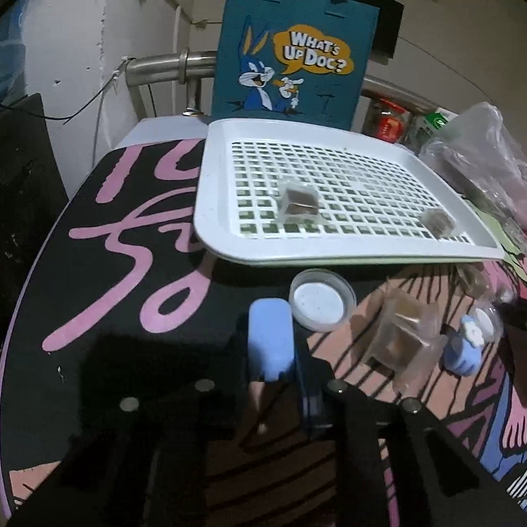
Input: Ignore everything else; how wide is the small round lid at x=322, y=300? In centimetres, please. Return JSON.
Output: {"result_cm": 4.2}
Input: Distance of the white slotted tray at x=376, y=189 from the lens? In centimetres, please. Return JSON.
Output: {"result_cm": 25.1}
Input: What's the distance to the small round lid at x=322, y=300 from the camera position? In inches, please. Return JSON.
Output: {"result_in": 6.0}
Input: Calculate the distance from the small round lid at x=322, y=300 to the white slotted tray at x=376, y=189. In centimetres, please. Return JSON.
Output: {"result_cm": 17.2}
